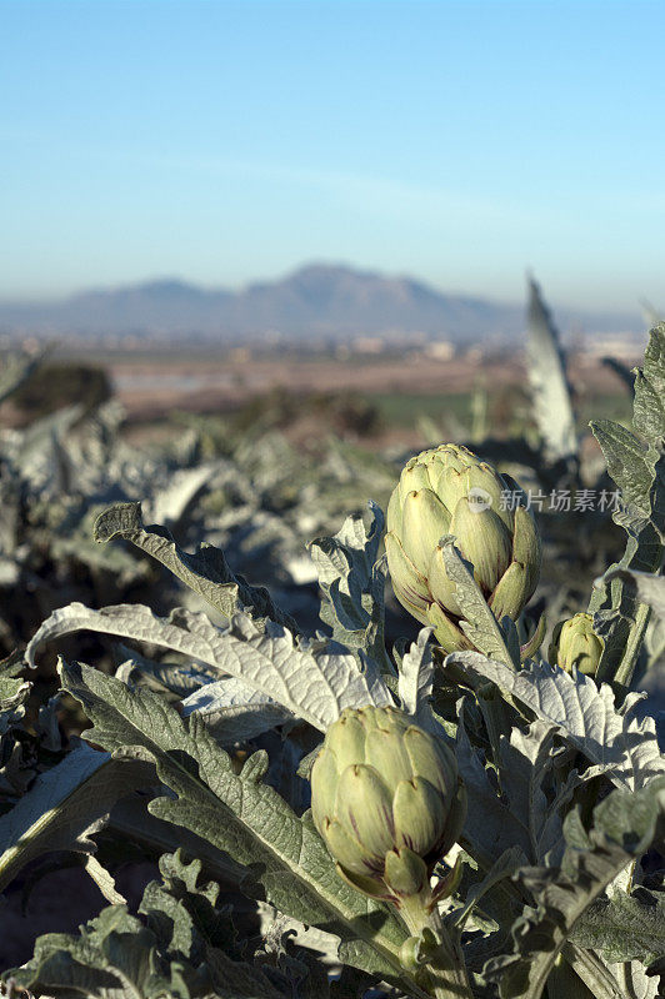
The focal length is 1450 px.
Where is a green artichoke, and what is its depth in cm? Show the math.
Position in the image: (475, 532)
Opposite edges: (443, 445), (470, 647)
Apparent span = √((470 - 443)² + (647 - 445)²) = 204 px
Actual span ≈ 10.9 cm
Depth = focal length · actual span / apparent span = 1450 · 10.9 / 204 = 77.5 cm
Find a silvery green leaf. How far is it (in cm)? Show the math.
Position in the image: (238, 656)
Opposite edges: (55, 611), (390, 696)
Apparent span = √((390 - 55)² + (696 - 611)²) = 346 px
Actual span ≈ 17.7 cm
Depth = focal length · actual span / apparent span = 1450 · 17.7 / 346 = 74.2 cm
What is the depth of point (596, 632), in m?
0.795
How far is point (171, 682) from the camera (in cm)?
90.3
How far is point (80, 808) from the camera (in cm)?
80.6
